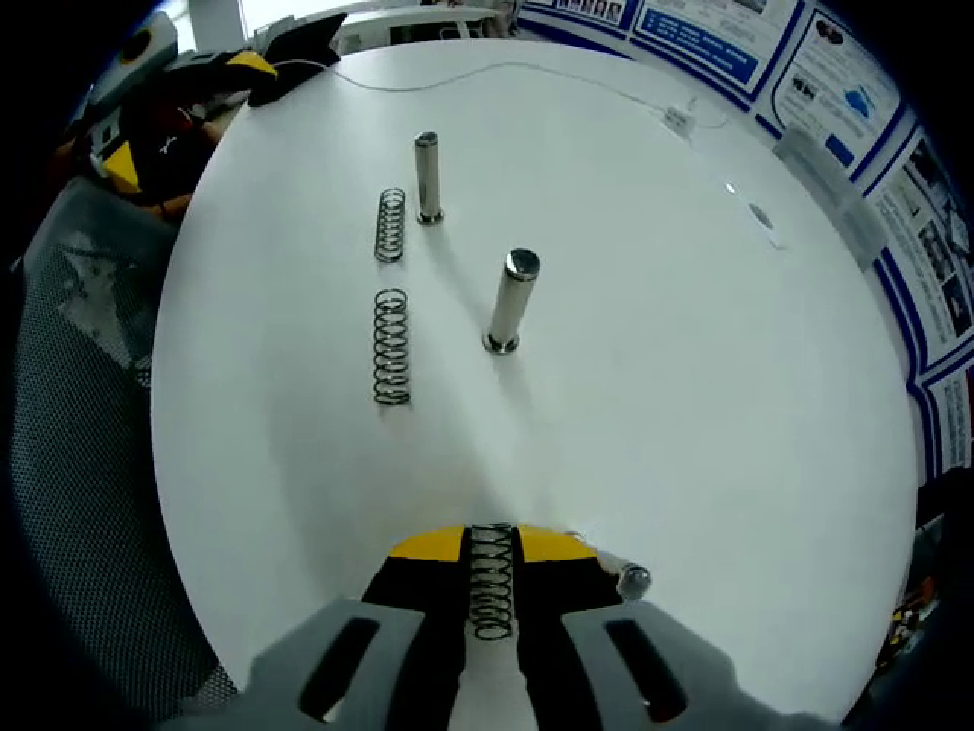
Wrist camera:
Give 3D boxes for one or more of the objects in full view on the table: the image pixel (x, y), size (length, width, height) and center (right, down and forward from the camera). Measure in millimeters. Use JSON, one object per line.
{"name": "silver metal pin", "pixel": [521, 268], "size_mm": [13, 11, 58], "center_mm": [8, -20, 123]}

